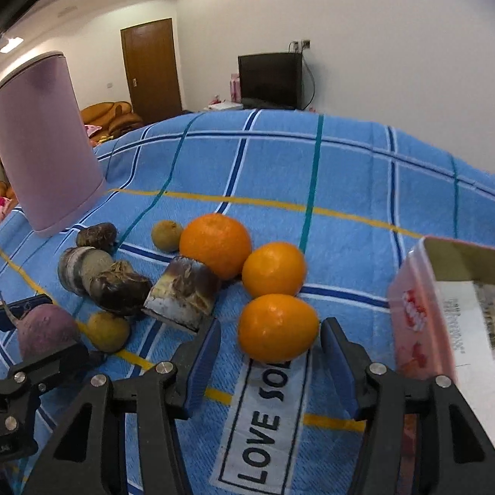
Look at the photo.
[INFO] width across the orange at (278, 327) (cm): 4.0
